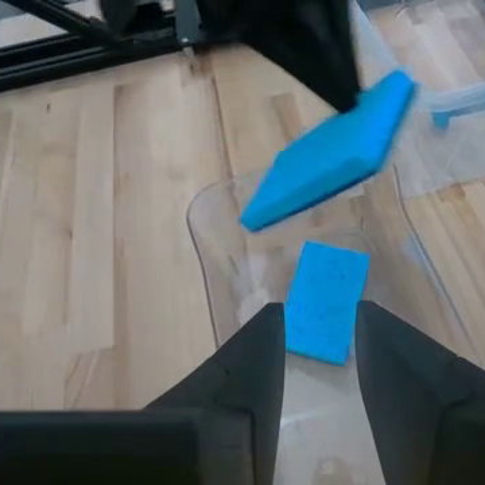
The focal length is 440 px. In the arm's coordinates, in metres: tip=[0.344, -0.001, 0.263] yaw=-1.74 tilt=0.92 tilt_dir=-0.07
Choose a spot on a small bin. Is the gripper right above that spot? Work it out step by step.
Small bin: at (328, 451)
Spot straight below the gripper: (336, 450)
Error right in the picture ≈ -0.006 m
Error up in the picture ≈ 0.000 m
Picture right, in the arm's axes = (cos(yaw), sin(yaw)) = (cos(-1.74), sin(-1.74)) = (-0.168, -0.986)
Picture up, in the arm's axes = (-sin(yaw), cos(yaw)) = (0.986, -0.168)
Move = error right · picture right + error up · picture up = -0.006 · (-0.168, -0.986) + 0.000 · (0.986, -0.168) = (0.001, 0.006) m
New position = tip + move = (0.344, -0.001) + (0.001, 0.006) = (0.345, 0.005) m
Distance to move = √(0.001² + 0.006²) = 0.006 m
Lined up (within 0.02 m)? 0.006 < 0.02, so yes
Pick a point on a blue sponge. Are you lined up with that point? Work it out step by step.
Blue sponge: at (328, 284)
Spot straight below the gripper: (336, 450)
Error right in the picture ≈ 0.002 m
Error up in the picture ≈ 0.133 m
Picture right, in the arm's axes = (cos(yaw), sin(yaw)) = (cos(-1.74), sin(-1.74)) = (-0.168, -0.986)
Picture up, in the arm's axes = (-sin(yaw), cos(yaw)) = (0.986, -0.168)
Move = error right · picture right + error up · picture up = 0.002 · (-0.168, -0.986) + 0.133 · (0.986, -0.168) = (0.131, -0.024) m
New position = tip + move = (0.344, -0.001) + (0.131, -0.024) = (0.475, -0.025) m
Distance to move = √(0.131² + (-0.024)²) = 0.133 m
Lined up (within 0.02 m)? 0.133 ≥ 0.02, so no
